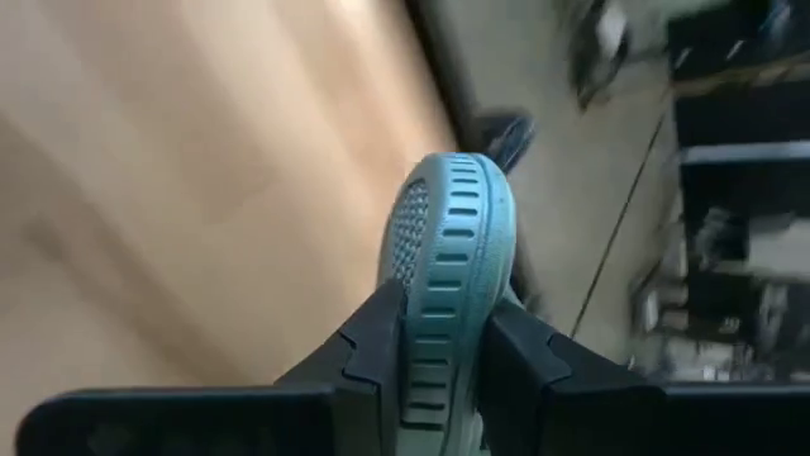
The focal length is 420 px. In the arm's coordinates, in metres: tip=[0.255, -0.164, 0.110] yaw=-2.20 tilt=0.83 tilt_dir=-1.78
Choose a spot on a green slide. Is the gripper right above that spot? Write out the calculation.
Green slide: at (446, 253)
Where the gripper would land: (242, 255)
Gap right in the image ~ -0.018 m (measured parallel to the ground, though from here the point appears right of the landing spot)
Gap up in the image ~ 0.014 m
Image right, in the arm's axes = (cos(yaw), sin(yaw)) = (cos(-2.20), sin(-2.20)) = (-0.589, -0.808)
Image up, in the arm's axes = (-sin(yaw), cos(yaw)) = (0.808, -0.589)
Move = gap right * image right + gap up * image up = -0.018 * (-0.589, -0.808) + 0.014 * (0.808, -0.589) = (0.022, 0.006) m
Goal = tip + move = (0.255, -0.164) + (0.022, 0.006) = (0.277, -0.158) m
Distance to move = sqrt(0.022**2 + 0.006**2) = 0.023 m
Lined up (within 0.02 m)? 0.023 >= 0.02, so no
